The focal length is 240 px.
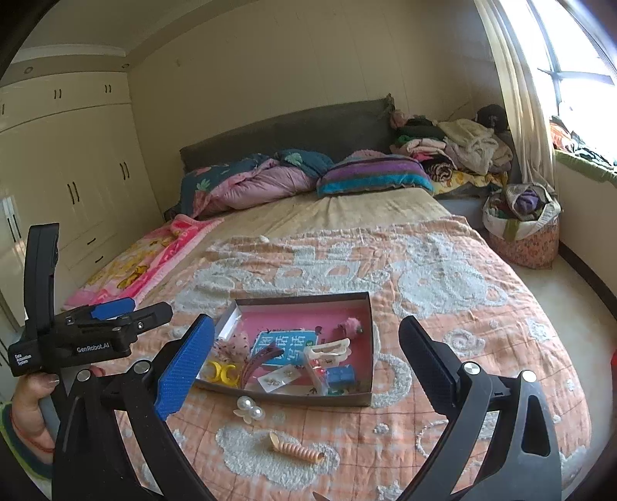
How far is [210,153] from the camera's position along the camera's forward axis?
2094 millimetres

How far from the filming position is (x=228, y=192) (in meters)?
1.348

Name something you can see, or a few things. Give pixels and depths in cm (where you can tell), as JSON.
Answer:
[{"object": "box", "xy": [301, 300], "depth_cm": 48.7}, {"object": "fabric basket", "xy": [525, 231]}]

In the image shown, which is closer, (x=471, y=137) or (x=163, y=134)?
(x=471, y=137)

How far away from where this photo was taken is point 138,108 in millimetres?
1980

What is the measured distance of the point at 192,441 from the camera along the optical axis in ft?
0.813

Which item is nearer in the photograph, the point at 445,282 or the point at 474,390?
the point at 474,390

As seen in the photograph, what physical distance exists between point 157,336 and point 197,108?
246.7 centimetres

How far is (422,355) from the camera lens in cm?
8.5

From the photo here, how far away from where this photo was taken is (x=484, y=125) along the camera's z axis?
1274 mm

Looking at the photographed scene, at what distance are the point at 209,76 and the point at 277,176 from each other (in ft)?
5.604

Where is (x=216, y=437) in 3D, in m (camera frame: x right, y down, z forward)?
(-0.136, 0.278, 0.255)

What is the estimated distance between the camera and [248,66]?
1.766 meters

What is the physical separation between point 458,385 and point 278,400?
0.302m

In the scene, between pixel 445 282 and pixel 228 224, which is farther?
pixel 228 224

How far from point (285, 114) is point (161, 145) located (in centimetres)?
154.9

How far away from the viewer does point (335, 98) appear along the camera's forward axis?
184.7 centimetres

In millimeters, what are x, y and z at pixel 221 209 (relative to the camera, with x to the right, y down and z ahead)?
(-542, -277, 1432)
